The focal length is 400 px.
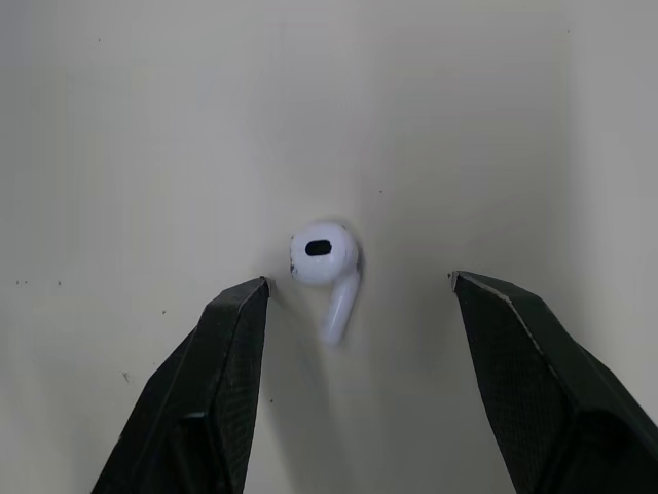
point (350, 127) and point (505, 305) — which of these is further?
point (350, 127)

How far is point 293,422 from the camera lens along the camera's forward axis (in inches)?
4.26

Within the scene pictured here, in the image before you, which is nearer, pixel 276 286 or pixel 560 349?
pixel 560 349

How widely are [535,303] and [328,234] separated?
4.5 centimetres

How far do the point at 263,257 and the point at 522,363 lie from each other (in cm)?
6.3

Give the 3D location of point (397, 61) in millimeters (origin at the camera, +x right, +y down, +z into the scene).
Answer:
(16, -44, 94)

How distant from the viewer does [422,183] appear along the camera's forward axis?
0.098 meters

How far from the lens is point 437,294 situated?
0.101m

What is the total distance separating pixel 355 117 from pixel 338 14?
0.078 ft

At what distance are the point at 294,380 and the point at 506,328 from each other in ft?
0.186

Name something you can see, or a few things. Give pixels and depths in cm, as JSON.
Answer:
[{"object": "loose earbud", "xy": [321, 255], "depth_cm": 9.3}]

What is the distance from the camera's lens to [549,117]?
94 millimetres

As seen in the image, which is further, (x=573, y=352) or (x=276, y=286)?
(x=276, y=286)

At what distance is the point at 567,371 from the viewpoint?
61mm

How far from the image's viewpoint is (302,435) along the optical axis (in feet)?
0.356

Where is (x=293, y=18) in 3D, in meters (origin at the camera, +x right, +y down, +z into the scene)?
(-0.009, -0.055, 0.094)

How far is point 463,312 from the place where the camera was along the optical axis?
0.090 m

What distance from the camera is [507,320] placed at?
0.074m
